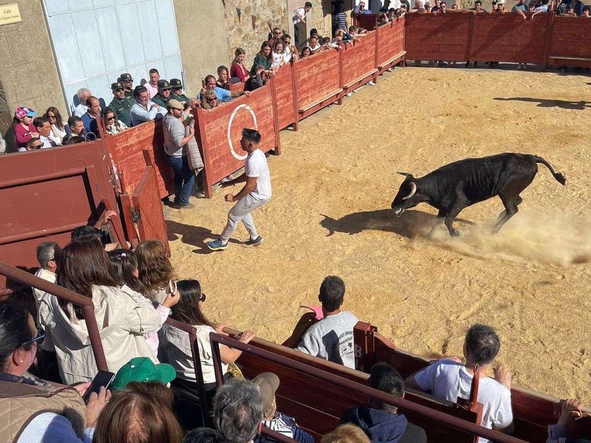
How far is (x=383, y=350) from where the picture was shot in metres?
3.92

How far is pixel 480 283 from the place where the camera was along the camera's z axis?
6.89 meters

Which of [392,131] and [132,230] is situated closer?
[132,230]

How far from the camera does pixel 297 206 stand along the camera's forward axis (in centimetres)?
920

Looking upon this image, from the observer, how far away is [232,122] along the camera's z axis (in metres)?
10.2

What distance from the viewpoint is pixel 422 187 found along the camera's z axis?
8.05 m

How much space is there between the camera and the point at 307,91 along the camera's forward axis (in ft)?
43.0

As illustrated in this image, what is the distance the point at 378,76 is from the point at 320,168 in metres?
7.58

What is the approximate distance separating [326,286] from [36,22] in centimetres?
831

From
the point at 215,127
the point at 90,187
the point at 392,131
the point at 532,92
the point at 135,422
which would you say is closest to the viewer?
the point at 135,422

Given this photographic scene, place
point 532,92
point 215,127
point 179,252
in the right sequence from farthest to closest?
point 532,92, point 215,127, point 179,252

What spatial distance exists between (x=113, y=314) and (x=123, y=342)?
24 centimetres

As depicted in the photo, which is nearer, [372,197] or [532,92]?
[372,197]

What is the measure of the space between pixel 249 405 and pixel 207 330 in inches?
46.3

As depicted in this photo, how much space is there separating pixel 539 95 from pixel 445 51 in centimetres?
434

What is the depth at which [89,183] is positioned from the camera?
5.95 meters

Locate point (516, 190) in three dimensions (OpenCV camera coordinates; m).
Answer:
(3.08, -0.43, 7.83)

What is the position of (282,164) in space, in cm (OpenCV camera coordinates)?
(-26, -111, 1095)

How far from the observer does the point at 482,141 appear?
37.4 ft

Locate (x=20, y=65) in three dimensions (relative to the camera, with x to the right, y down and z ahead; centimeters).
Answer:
(-464, -264, 945)

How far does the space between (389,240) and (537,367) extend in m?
3.07

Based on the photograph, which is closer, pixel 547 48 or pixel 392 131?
pixel 392 131

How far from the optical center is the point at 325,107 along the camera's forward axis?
47.1 feet
